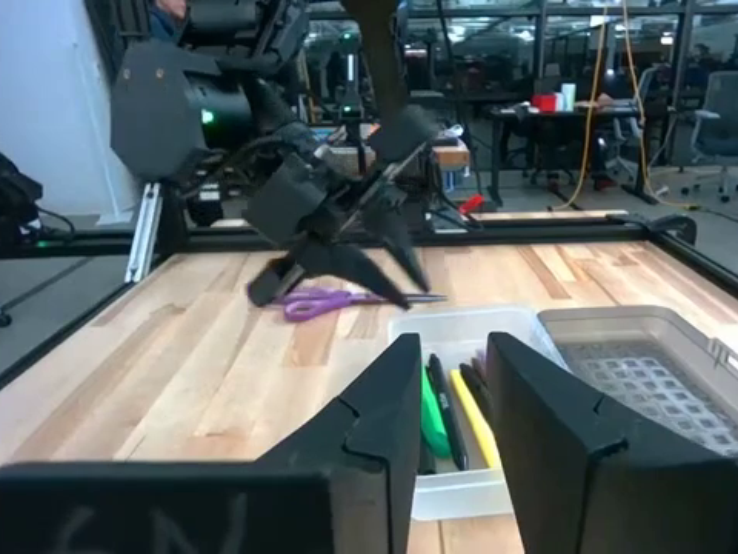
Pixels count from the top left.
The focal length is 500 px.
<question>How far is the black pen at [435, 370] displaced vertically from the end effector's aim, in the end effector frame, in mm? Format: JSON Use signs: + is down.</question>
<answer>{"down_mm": 163}</answer>
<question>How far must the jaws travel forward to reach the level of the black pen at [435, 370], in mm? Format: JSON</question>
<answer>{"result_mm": 268}</answer>
